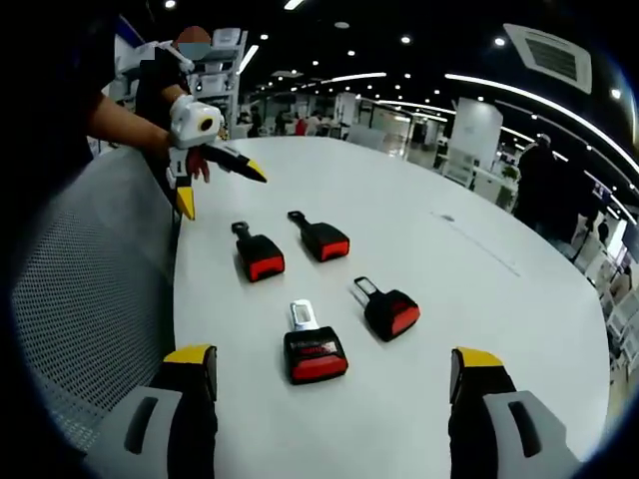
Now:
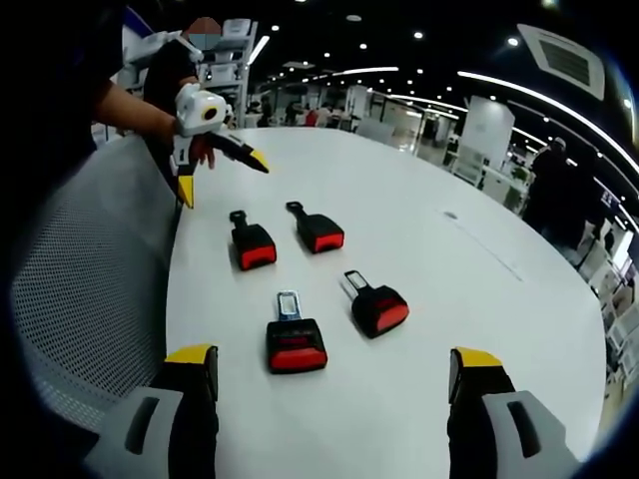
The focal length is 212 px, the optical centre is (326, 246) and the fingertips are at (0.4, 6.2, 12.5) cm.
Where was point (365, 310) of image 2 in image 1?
[379, 315]
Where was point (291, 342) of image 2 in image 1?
[310, 351]
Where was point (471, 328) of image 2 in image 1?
[476, 327]
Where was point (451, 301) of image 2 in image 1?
[456, 302]
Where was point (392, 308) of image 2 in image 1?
[405, 312]
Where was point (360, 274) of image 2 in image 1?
[369, 280]
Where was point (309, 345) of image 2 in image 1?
[329, 353]
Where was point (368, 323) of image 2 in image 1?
[383, 328]
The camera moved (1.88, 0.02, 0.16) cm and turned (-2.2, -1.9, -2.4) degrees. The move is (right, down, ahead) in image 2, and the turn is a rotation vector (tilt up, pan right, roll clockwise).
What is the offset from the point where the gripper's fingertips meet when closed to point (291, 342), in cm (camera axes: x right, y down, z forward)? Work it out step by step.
Same point in image 1: (310, 351)
Lens distortion: too large to triangulate
Depth by eye ≈ 16.7 cm
Right of the camera ≈ -3.0 cm
Down from the camera ≈ 8.2 cm
Offset = (right, down, depth) - fingertips = (-3.0, 8.2, 16.7) - (0.4, 6.2, 12.5) = (-3.4, 2.0, 4.2) cm
Is that point where the fingertips would close? no
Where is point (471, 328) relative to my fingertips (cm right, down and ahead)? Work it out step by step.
Same point in image 1: (476, 327)
Lens distortion: too large to triangulate
Depth by eye ≈ 21.9 cm
Right of the camera ≈ 19.4 cm
Down from the camera ≈ 11.1 cm
Offset = (right, down, depth) - fingertips = (19.4, 11.1, 21.9) - (0.4, 6.2, 12.5) = (19.0, 4.9, 9.4) cm
Is that point where the fingertips would close? no
